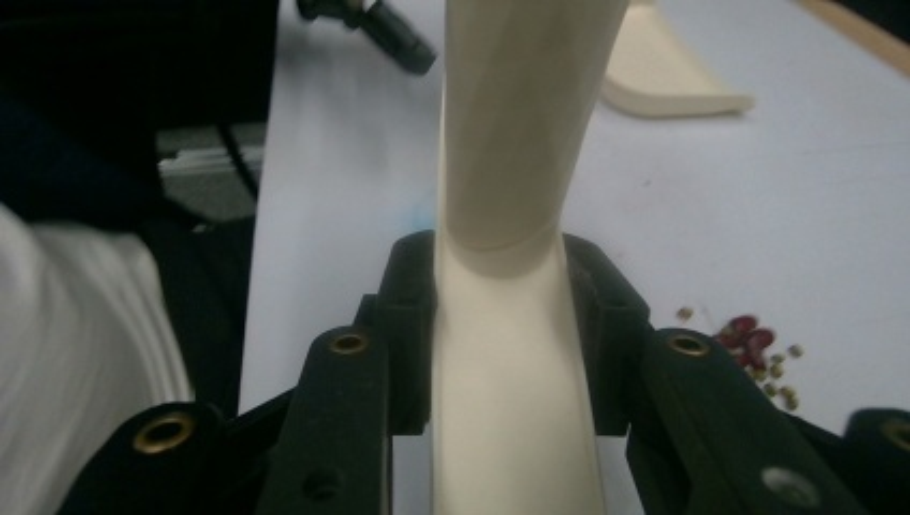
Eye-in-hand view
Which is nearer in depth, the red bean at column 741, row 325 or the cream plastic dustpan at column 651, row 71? The red bean
